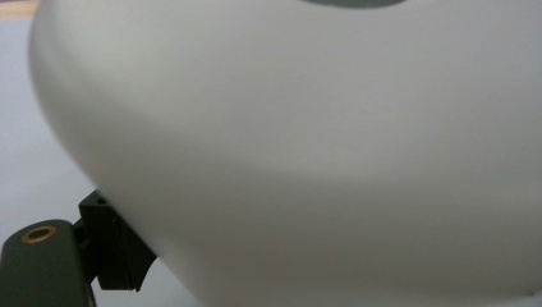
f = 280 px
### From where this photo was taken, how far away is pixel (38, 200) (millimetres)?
Approximately 157 mm.

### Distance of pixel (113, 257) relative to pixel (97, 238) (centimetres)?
My estimate is 0.6 cm.

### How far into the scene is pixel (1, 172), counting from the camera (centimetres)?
The camera is 16.5 cm from pixel (1, 172).

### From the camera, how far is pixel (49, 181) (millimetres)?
The camera is 166 mm from pixel (49, 181).

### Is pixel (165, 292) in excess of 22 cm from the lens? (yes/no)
No

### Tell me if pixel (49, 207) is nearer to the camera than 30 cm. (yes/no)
Yes

